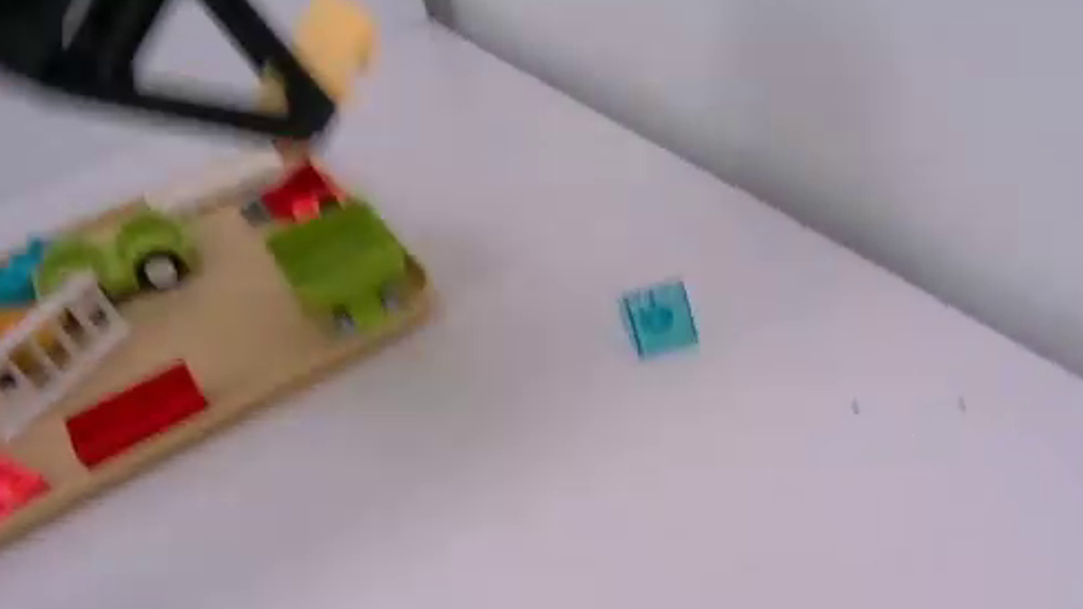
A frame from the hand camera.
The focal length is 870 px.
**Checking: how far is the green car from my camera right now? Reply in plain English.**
Estimated at 54.0 cm.

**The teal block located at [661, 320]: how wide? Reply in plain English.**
That'd be about 3.5 cm.

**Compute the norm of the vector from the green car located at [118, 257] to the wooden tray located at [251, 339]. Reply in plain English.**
roughly 11.9 cm

